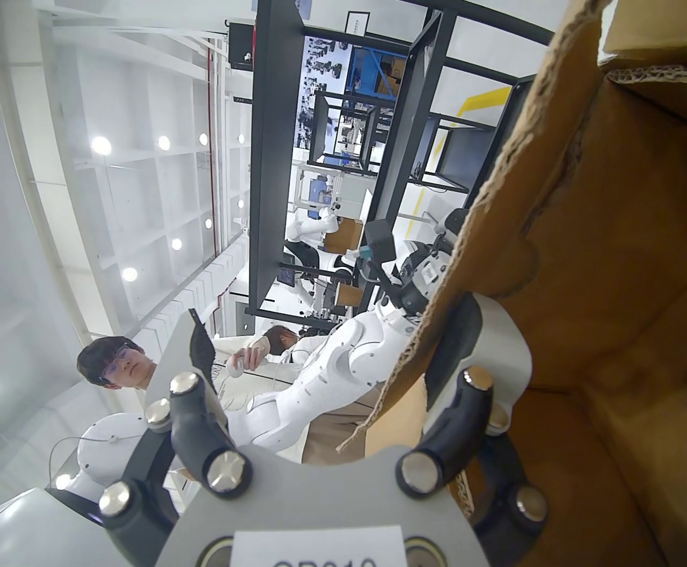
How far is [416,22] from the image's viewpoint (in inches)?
90.57

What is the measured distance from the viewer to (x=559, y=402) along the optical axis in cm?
22.3

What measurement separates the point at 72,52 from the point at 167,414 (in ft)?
13.86

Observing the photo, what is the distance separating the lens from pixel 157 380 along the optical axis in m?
0.08

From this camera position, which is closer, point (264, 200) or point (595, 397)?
point (595, 397)

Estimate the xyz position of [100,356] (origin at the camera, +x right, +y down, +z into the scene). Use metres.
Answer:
(-0.776, 0.243, 0.825)

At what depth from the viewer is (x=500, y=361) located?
7.5 cm

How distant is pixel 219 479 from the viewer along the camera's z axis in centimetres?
5.3

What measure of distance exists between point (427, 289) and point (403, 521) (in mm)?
305

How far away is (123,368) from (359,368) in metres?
0.90

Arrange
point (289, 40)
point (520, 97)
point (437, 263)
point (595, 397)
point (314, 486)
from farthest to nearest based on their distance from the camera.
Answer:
point (520, 97) → point (289, 40) → point (437, 263) → point (595, 397) → point (314, 486)

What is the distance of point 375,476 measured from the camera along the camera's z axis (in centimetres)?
5.9

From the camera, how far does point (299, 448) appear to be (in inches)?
31.02

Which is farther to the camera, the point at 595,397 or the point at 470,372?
the point at 595,397

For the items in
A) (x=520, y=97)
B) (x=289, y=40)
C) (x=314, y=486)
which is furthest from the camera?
(x=520, y=97)

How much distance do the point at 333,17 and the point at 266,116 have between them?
284.0 centimetres

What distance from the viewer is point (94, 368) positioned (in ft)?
2.67

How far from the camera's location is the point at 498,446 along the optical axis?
0.243 ft

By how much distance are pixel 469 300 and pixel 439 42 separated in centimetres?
58.2

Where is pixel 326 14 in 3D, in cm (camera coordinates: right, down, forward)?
(-9.2, -258.4, 230.4)

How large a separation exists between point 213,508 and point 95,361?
1.10 m

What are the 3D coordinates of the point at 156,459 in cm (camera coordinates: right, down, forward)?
(-5.0, 4.9, 7.0)

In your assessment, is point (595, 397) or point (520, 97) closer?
point (595, 397)
